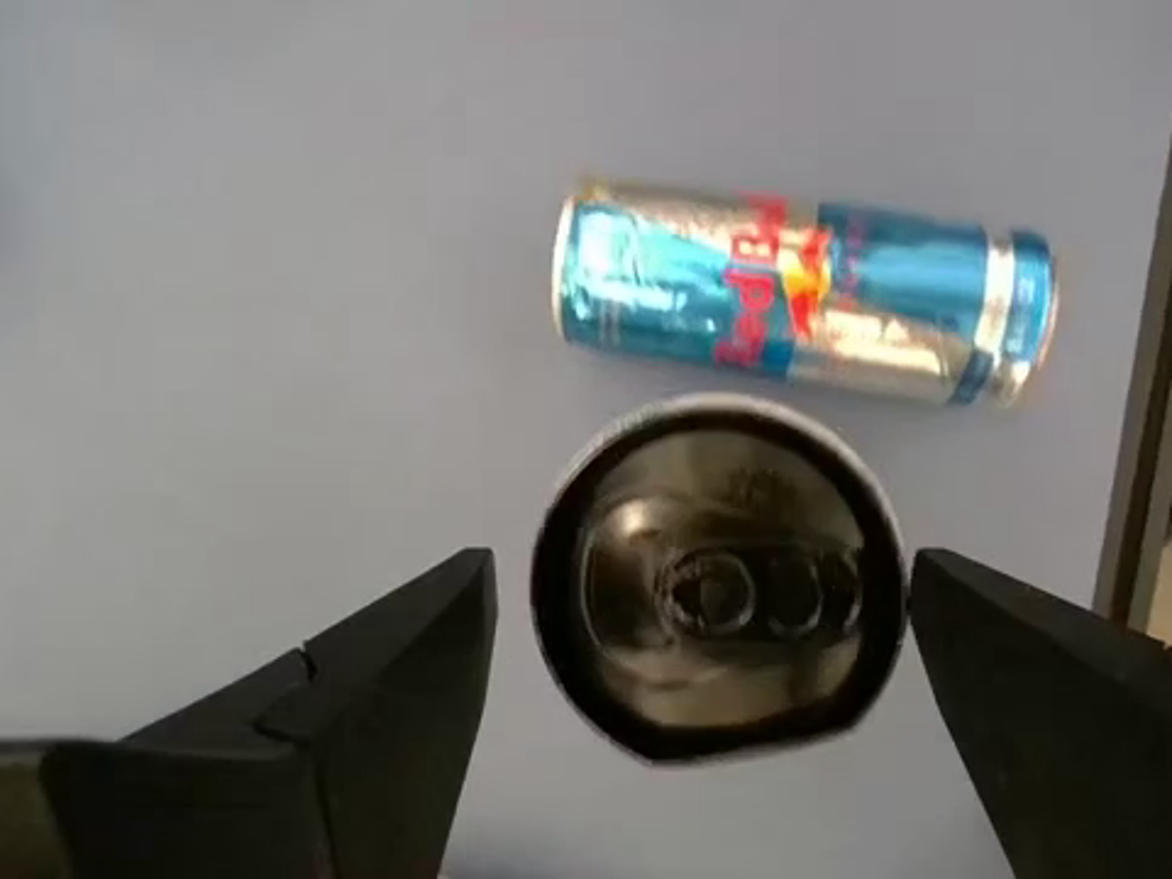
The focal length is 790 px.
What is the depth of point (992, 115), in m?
0.251
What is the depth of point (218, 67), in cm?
27.8
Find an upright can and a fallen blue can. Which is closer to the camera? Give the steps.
Upright can: pixel (714, 582), depth ≈ 11.7 cm
Fallen blue can: pixel (804, 291), depth ≈ 21.7 cm
Comparison: 11.7 < 21.7
Answer: upright can
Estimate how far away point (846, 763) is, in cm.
27.2
